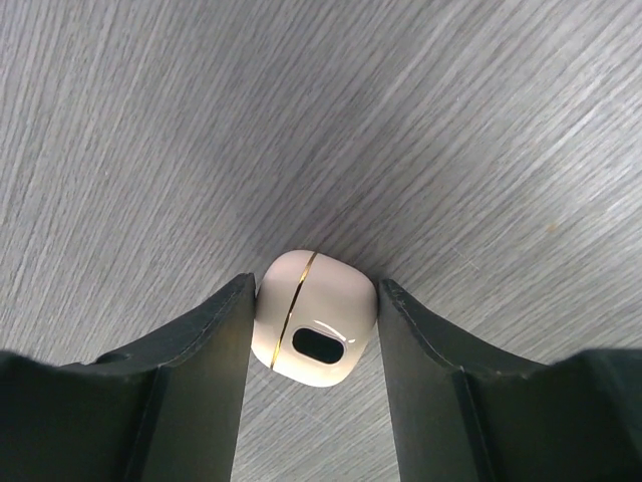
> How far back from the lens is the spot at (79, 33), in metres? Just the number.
0.142
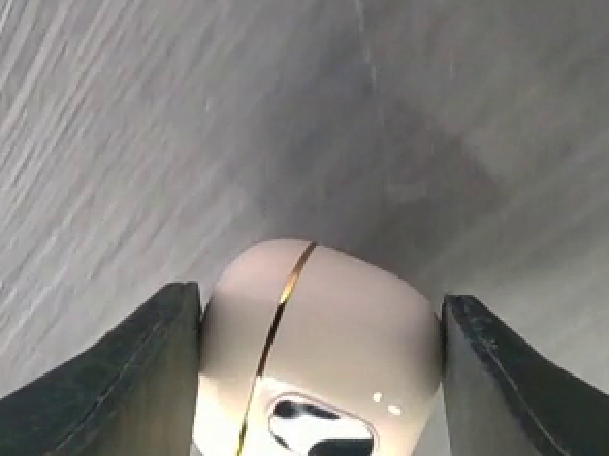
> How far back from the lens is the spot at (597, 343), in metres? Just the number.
0.151
